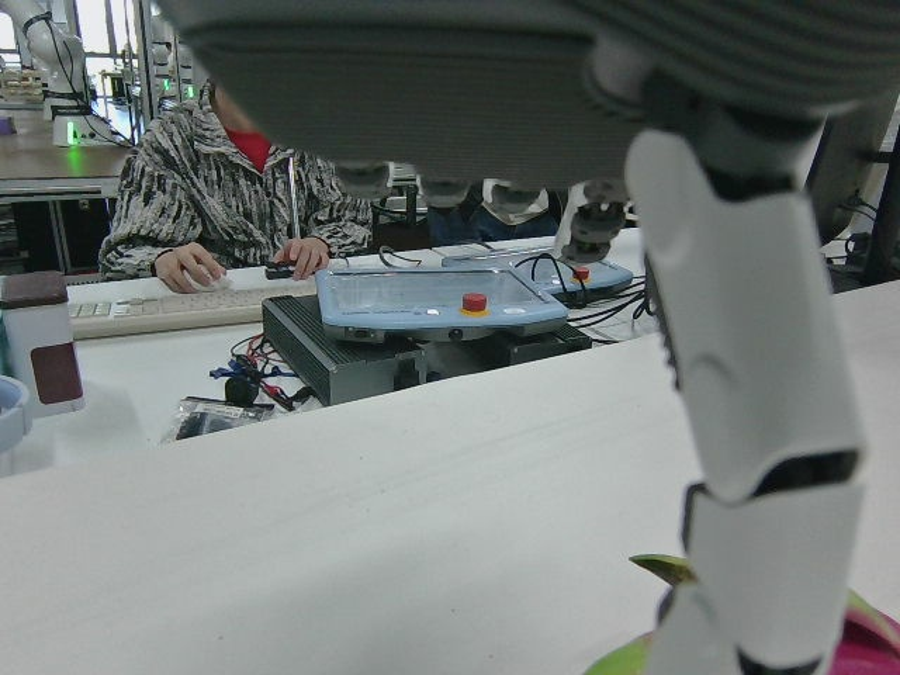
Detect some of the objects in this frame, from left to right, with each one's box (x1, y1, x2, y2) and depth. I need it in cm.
white keyboard: [69, 284, 315, 339]; 94.2 cm
clear plastic bag: [163, 397, 274, 442]; 65.8 cm
light blue control panel: [315, 267, 568, 343]; 78.2 cm

